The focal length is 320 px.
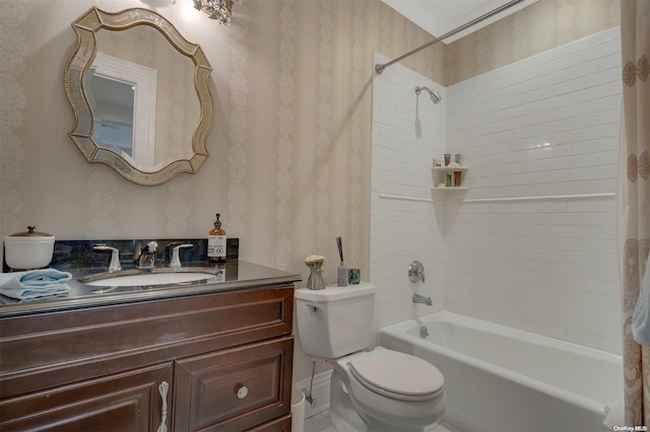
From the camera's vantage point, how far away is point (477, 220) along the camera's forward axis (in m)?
2.56

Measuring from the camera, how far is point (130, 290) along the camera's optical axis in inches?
35.1

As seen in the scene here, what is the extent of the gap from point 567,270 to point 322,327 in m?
1.65

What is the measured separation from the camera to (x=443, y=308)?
108 inches

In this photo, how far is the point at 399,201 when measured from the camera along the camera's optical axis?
8.03ft

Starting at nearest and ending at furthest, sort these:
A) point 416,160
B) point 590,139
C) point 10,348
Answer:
point 10,348 < point 590,139 < point 416,160

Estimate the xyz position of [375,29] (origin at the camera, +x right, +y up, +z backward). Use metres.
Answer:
(0.36, 1.33, -2.32)

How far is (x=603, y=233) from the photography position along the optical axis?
1.95 metres

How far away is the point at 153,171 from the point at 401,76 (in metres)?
1.91

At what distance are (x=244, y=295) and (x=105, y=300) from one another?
0.39 meters

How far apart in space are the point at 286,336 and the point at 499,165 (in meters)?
2.09

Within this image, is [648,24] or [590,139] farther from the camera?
[590,139]

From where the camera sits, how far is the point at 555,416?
1429mm

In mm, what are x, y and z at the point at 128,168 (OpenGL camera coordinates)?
(-829, 199, -1369)

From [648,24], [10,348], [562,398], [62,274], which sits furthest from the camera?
[562,398]

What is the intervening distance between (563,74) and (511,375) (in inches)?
76.5

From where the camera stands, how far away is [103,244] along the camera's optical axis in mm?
1283

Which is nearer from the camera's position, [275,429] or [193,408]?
[193,408]

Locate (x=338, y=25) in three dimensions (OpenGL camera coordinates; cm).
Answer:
(9, 124, -211)

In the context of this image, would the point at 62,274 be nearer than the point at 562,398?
Yes

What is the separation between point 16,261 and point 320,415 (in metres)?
1.66

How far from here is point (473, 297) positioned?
2.56 metres

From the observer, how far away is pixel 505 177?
2.41m
